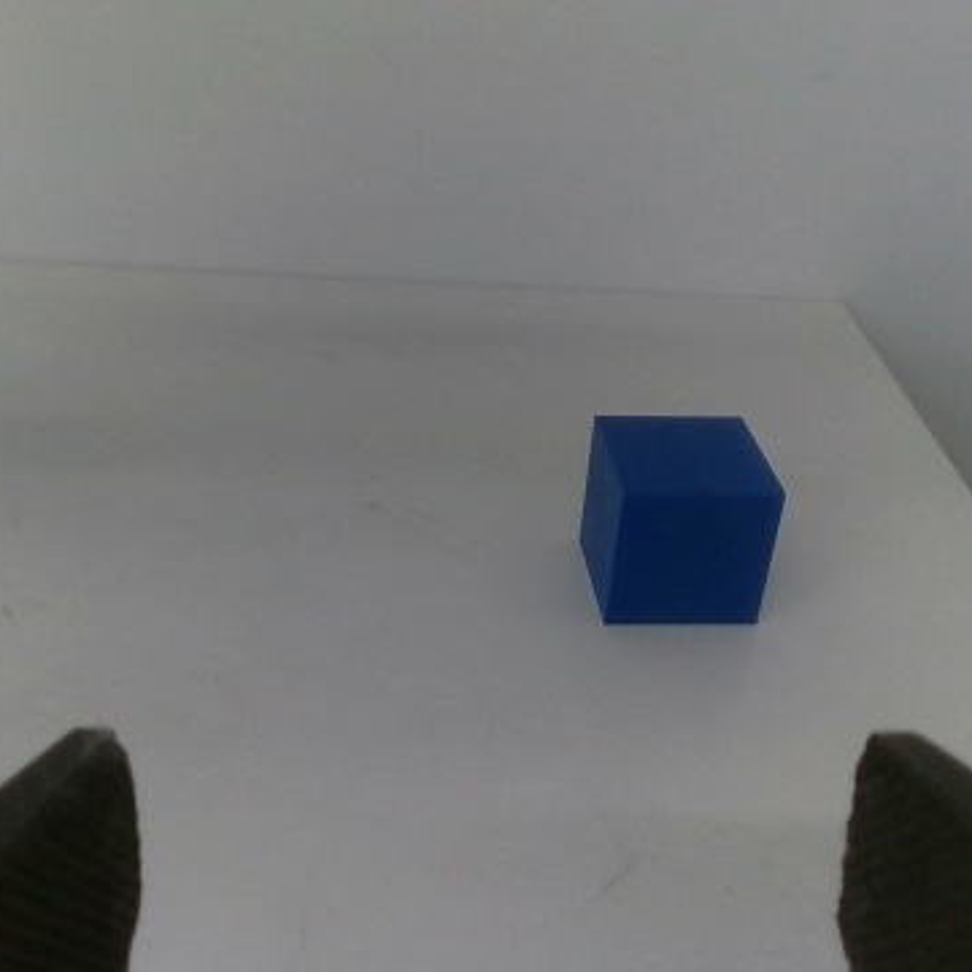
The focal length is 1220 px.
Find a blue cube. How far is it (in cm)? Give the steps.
Position in the image: (684, 490)
Opposite edges: (683, 417), (683, 622)
Span in the image = 622 - 417 = 205 px
Physical span ≈ 6.9 cm
Distance = focal length * physical span / span in the image = 1220 * 6.9 / 205 = 41.1 cm
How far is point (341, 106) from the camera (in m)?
0.61
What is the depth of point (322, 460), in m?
0.48
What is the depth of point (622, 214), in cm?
63.8
